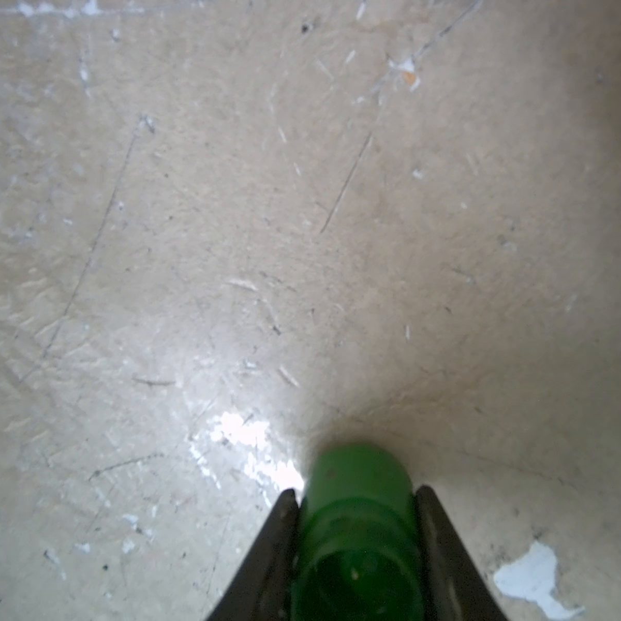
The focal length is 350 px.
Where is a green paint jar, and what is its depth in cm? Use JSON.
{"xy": [356, 574], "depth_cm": 7.5}
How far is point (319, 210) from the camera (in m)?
0.091
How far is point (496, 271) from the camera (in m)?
0.092
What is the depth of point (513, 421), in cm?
10.1
